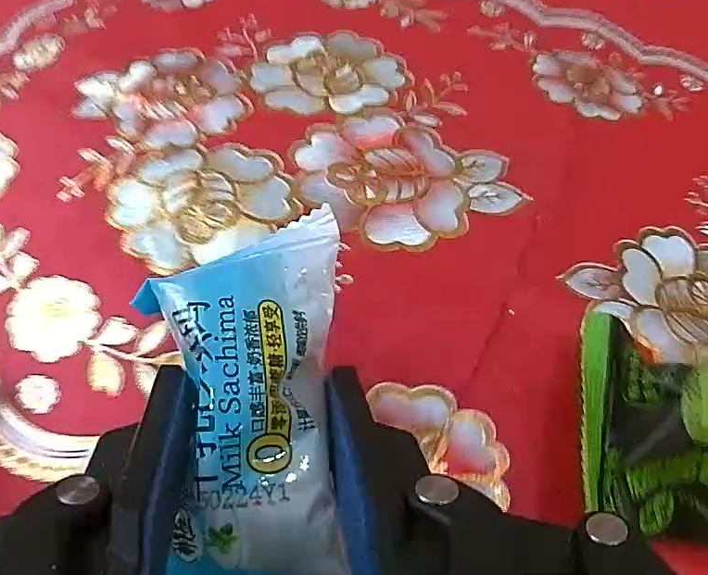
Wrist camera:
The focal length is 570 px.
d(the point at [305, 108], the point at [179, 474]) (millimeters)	148
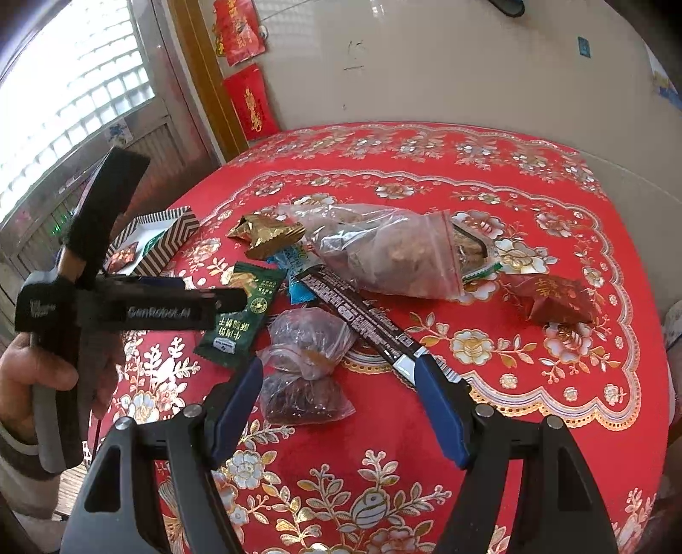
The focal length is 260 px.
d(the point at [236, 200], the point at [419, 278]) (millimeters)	348
